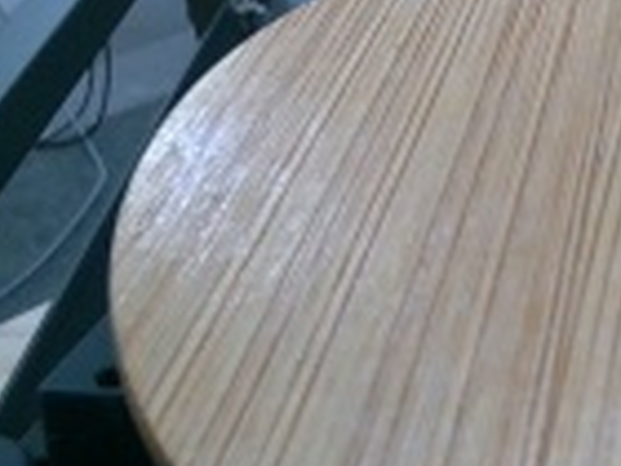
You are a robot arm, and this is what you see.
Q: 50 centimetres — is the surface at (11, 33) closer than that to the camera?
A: yep
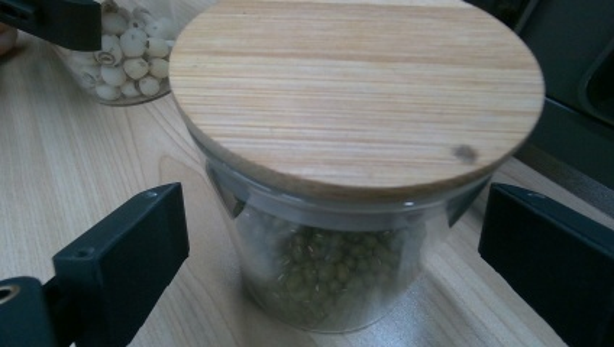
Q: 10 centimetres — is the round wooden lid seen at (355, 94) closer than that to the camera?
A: yep
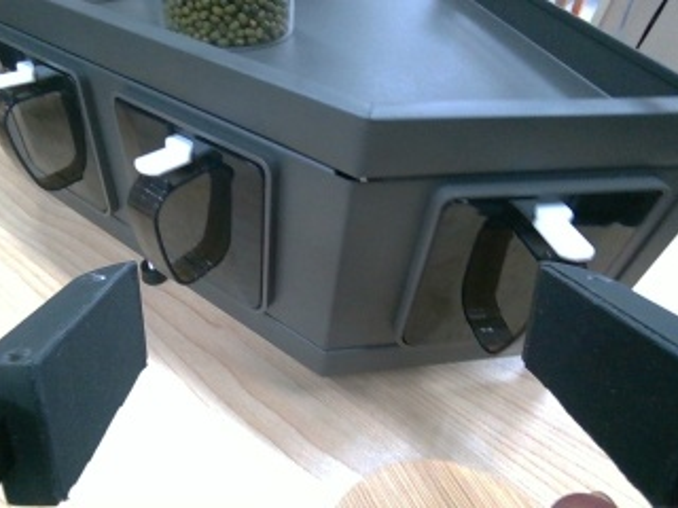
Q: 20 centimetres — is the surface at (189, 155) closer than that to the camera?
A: yep
